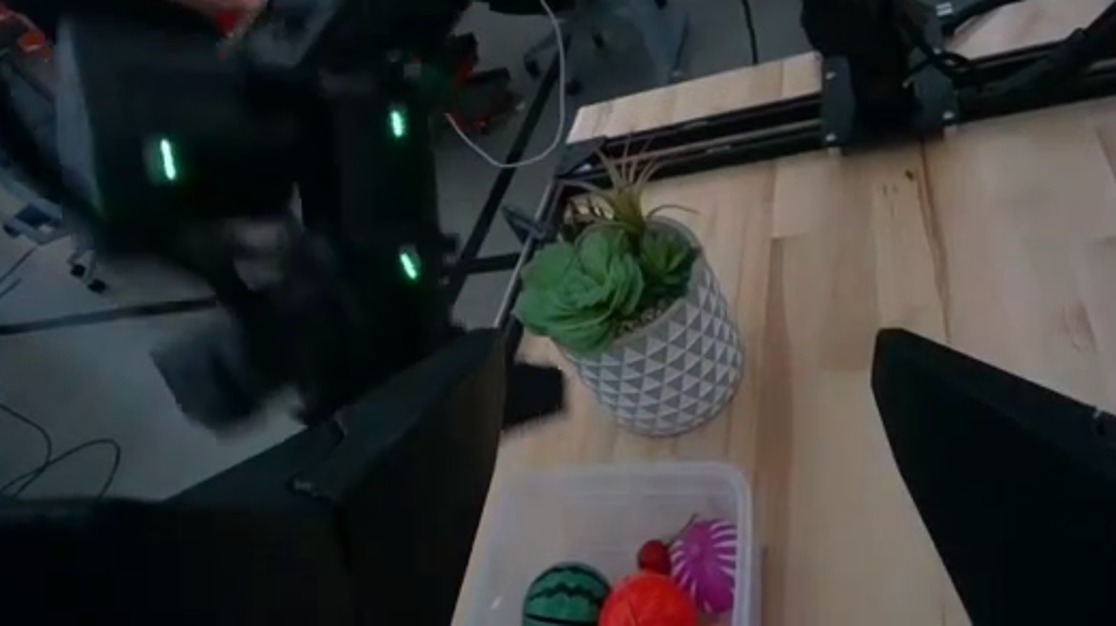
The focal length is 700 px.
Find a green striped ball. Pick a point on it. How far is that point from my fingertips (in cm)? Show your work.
Where the fingertips would meet: pixel (695, 368), depth ≈ 11.0 cm
Green striped ball: pixel (567, 592), depth ≈ 42.9 cm
Ahead = object depth - fingertip depth = 42.9 - 11.0 = 31.9 cm
Right of the fingertips ≈ -4.9 cm
Down from the fingertips ≈ 19.6 cm
Distance = √(ahead² + right² + down²) = √(31.9² + (-4.9)² + 19.6²) = 37.8 cm
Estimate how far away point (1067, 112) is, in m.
0.63
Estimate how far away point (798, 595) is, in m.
0.44
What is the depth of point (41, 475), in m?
2.52
